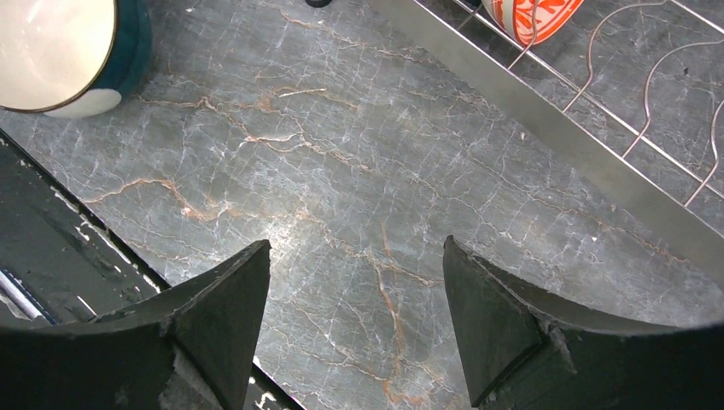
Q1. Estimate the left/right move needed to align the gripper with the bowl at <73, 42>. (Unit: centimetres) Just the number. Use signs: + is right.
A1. -17.6

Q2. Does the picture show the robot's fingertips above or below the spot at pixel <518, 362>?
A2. above

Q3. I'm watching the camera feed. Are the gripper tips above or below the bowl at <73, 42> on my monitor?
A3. below

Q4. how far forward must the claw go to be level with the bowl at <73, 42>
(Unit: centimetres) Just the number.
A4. 14.1

